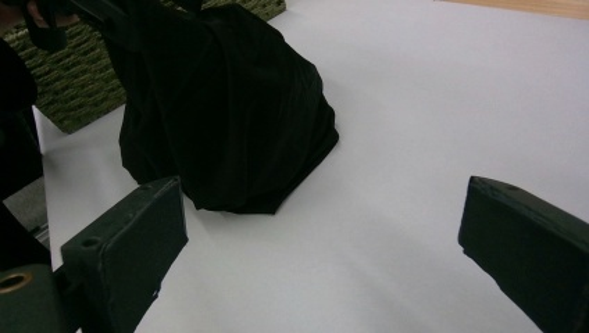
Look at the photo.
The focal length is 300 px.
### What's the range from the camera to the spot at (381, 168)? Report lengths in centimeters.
22.5cm

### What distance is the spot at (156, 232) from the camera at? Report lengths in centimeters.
7.2cm

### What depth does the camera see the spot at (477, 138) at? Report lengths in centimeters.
22.1cm

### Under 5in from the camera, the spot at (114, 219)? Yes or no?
Yes

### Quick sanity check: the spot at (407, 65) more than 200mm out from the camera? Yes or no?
Yes

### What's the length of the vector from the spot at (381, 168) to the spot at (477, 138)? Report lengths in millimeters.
74mm

